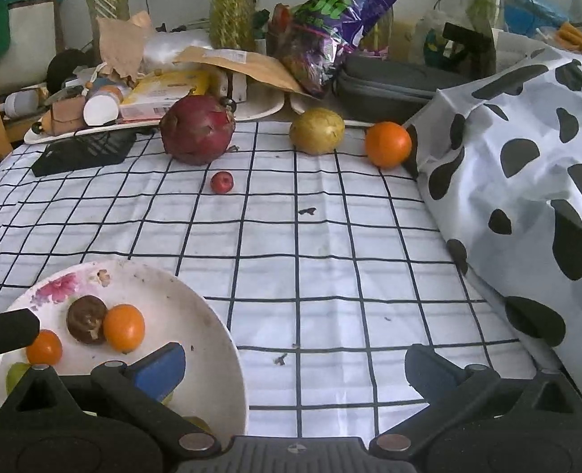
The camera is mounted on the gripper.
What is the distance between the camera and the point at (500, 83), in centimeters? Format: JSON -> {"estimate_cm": 29.8}
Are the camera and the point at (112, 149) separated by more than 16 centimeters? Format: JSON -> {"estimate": true}
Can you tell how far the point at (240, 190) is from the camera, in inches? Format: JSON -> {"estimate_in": 12.6}
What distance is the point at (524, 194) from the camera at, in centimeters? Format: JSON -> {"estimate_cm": 25.8}
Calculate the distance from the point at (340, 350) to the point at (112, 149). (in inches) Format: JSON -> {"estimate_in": 13.7}
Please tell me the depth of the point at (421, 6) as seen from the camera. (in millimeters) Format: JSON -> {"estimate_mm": 800}
